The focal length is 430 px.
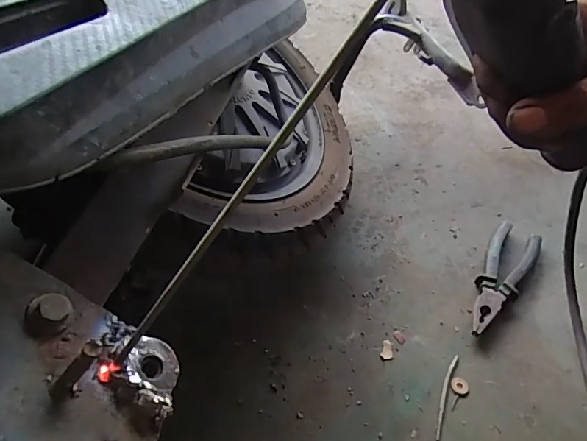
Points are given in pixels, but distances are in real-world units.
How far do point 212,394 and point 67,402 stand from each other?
0.938ft

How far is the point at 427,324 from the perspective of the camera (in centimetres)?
52.8

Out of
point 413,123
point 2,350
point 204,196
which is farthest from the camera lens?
point 413,123

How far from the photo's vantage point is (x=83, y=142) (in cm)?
21.7

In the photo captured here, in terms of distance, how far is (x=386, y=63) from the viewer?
33.48 inches

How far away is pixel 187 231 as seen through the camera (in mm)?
387

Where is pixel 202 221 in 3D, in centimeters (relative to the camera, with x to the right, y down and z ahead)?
(-8.2, 0.0, 39.1)

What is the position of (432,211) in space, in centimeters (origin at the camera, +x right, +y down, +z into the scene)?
(19.9, -1.4, 63.0)

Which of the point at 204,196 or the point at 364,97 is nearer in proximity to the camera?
the point at 204,196

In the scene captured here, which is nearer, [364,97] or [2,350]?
[2,350]

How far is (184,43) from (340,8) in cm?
82.0

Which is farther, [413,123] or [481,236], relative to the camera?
[413,123]

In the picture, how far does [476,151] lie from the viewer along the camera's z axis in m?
0.700

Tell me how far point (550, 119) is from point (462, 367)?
14.03 inches

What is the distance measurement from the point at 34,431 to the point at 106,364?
0.043m

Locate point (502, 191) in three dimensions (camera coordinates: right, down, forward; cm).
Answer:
(30.9, -4.5, 65.0)

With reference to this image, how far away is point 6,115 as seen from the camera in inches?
6.96

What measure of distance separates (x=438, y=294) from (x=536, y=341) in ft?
0.377

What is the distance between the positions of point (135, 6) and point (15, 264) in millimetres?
165

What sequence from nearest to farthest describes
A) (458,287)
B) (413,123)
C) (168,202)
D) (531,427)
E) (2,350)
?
(2,350)
(168,202)
(531,427)
(458,287)
(413,123)

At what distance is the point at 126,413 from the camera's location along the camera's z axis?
220mm

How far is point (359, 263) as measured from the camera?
1.889 ft

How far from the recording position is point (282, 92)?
55.8cm
